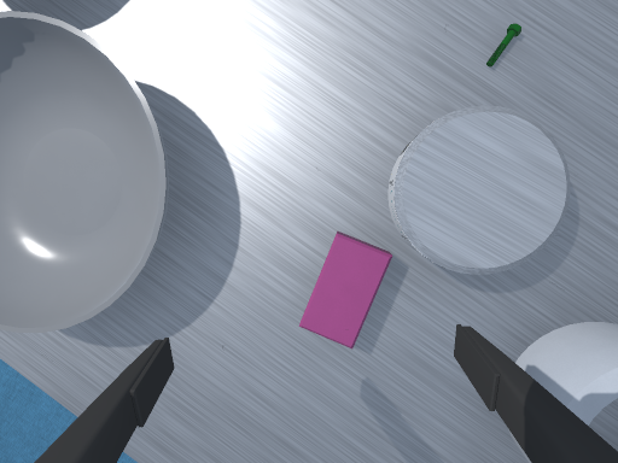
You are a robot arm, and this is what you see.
Input: If I'm the end effector, what's the offset to the bolt from my fingertips? Report lengths in cm. A rough figure will do.
Output: 11 cm right, then 12 cm up, then 11 cm forward
Input: Compared with the jaws, is the bowl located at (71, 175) on the left or the right?
Output: left
Input: How far am I from the block, measured at the fingertips? Report lengths in cm. A rough figure will do.
Output: 8 cm
